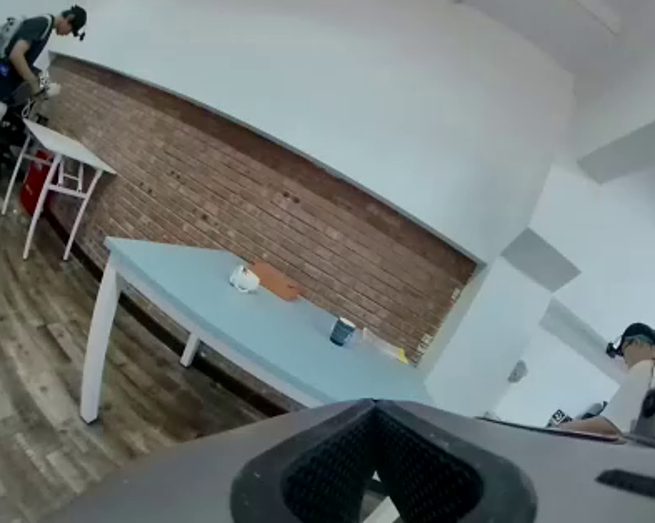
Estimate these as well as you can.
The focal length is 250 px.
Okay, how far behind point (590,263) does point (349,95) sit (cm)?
40.4 cm.
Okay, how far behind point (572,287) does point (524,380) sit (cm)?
15.4 cm.
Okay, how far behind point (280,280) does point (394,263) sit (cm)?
19.2 cm.
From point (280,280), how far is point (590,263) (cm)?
151.8 cm.
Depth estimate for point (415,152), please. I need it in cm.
118.6 cm.
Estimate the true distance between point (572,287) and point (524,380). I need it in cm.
64.3 cm.
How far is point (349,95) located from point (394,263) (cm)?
95.5 cm.
